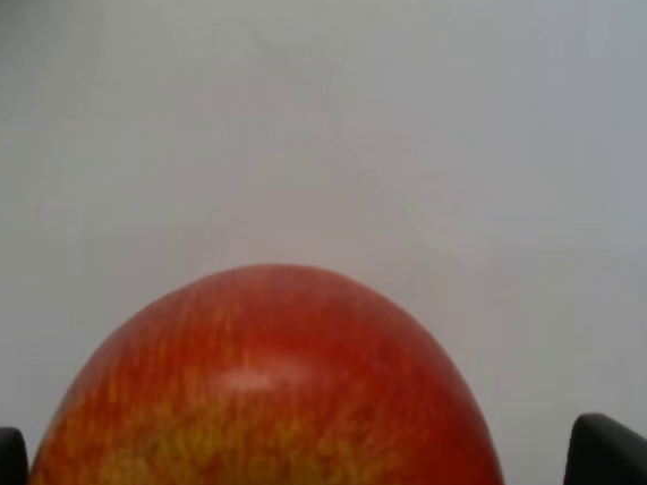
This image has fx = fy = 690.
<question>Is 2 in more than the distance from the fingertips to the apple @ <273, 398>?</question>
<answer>Yes</answer>
